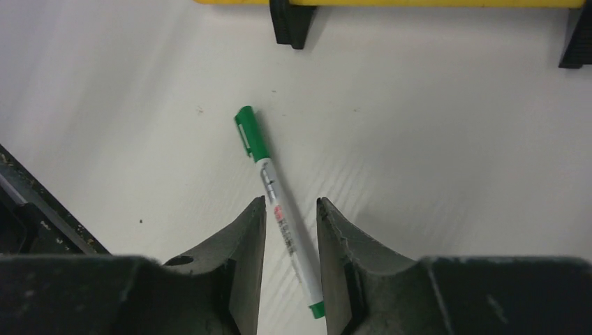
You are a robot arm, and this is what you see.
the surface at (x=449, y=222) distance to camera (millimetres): 154
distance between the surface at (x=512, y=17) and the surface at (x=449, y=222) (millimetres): 114
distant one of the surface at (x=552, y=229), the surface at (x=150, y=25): surface at (x=150, y=25)
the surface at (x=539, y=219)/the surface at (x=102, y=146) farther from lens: surface at (x=102, y=146)
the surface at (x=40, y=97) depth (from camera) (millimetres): 358
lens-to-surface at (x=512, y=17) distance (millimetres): 159
